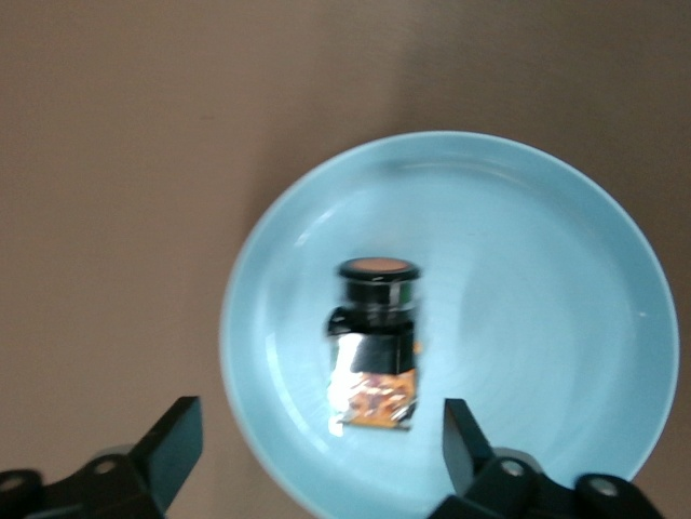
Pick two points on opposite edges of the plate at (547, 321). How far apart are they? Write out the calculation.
Real span ≈ 18.3 cm
Edges: (221, 361), (664, 279)
Span in the image = sqrt((664 - 221)^2 + (361 - 279)^2) = 451 px
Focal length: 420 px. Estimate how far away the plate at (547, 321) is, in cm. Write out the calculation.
Distance from the camera = focal length * real span / span in the image = 420 * 18.3 / 451 = 17.0 cm
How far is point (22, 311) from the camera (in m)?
0.22
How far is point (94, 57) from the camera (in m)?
0.20
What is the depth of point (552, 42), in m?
0.17
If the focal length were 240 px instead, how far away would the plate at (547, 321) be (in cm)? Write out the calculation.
Distance from the camera = focal length * real span / span in the image = 240 * 18.3 / 451 = 9.7 cm
